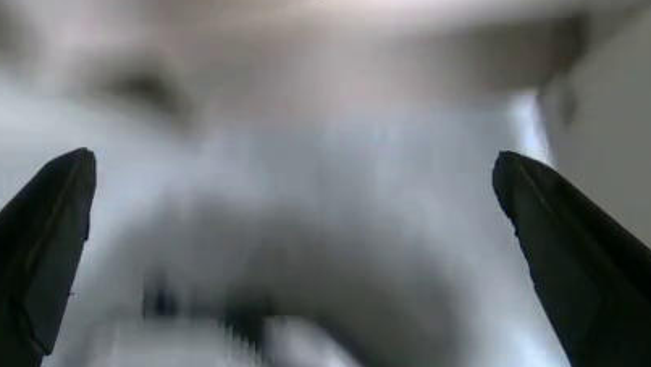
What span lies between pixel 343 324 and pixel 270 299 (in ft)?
0.365

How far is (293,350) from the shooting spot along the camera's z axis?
52.0cm

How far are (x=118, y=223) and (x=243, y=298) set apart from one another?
230mm

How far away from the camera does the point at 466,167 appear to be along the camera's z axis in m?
0.762

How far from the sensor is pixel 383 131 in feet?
2.540

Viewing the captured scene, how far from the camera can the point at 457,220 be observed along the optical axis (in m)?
0.761

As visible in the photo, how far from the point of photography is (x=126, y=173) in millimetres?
798

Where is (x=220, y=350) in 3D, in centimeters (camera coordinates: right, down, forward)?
(-10.6, 16.5, 51.5)

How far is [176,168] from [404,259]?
0.364 m

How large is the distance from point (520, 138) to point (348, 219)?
0.859ft

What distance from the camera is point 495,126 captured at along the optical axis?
0.760 meters

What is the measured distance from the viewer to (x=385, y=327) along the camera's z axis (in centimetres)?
76.1

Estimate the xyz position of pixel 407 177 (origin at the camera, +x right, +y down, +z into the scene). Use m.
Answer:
(0.112, -0.010, 0.769)

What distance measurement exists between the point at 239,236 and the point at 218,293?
9.2cm

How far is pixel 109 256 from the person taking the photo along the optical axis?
80.3 cm

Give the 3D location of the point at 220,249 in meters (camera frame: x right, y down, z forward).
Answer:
(-0.163, 0.100, 0.789)

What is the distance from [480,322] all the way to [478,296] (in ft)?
0.114

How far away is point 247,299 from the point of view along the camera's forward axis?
783mm
